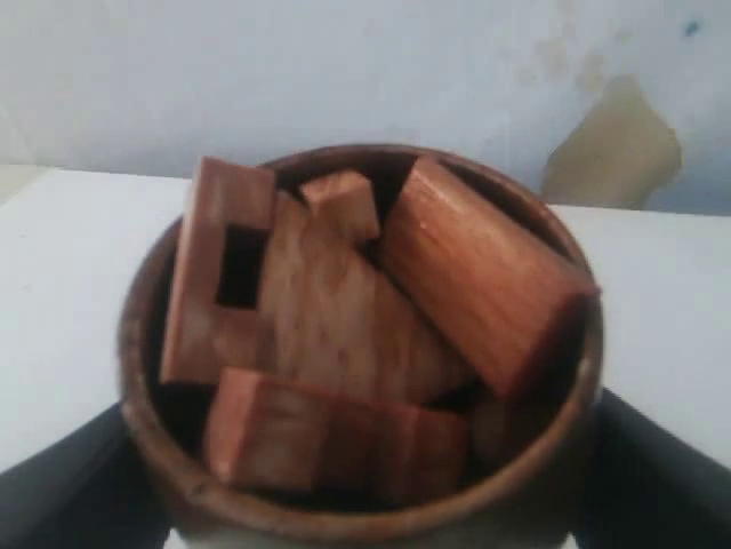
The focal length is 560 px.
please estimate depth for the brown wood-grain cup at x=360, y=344 The brown wood-grain cup at x=360, y=344 appears at a camera distance of 9.0 centimetres.
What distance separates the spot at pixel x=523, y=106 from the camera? The spot at pixel x=523, y=106 lies at roughly 48.5 centimetres from the camera.
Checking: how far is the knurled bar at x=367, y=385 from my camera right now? This photo doesn't show any knurled bar.
